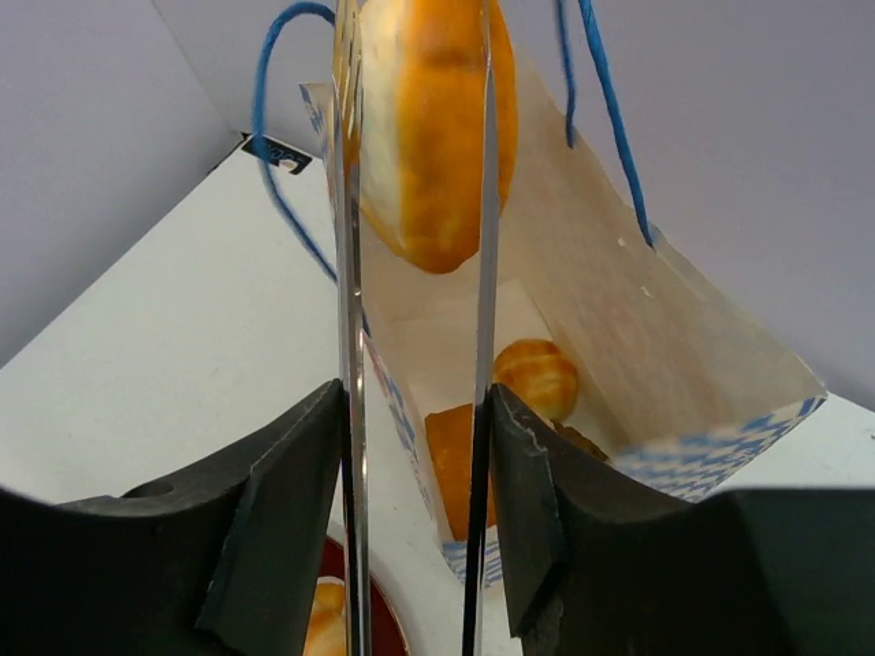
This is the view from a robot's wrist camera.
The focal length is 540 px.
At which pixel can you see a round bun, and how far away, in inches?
x=536, y=379, 16.3 inches
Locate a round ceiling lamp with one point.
I can't answer that: there isn't a round ceiling lamp in the photo.
